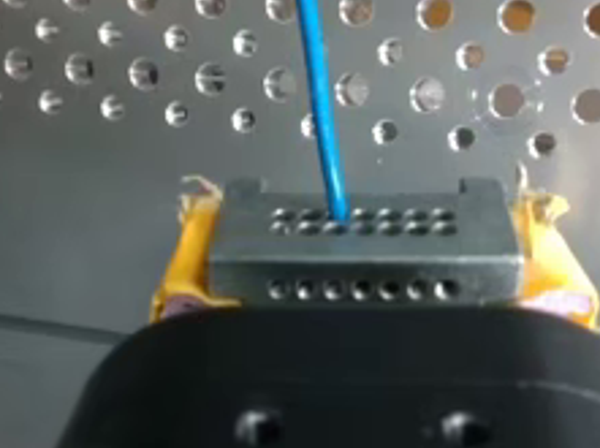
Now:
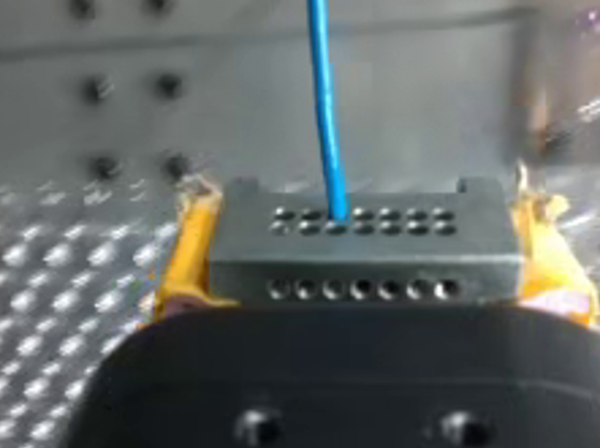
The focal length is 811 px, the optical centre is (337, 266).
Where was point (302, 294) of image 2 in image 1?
moved
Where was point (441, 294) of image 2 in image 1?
moved
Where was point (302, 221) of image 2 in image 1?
on the gripper
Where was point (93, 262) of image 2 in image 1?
out of view
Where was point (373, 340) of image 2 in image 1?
on the gripper
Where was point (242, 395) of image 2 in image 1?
on the gripper
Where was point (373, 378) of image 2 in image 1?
on the gripper
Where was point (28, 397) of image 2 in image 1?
out of view
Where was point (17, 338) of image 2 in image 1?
out of view
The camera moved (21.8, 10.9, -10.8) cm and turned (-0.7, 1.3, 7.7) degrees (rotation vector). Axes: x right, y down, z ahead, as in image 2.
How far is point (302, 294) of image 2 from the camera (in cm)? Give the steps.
Match in image 1: it moved, so can't triangulate
Depth ~ 11.3 cm
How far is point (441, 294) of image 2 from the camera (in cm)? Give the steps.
Match in image 1: it moved, so can't triangulate
Depth ~ 11.2 cm
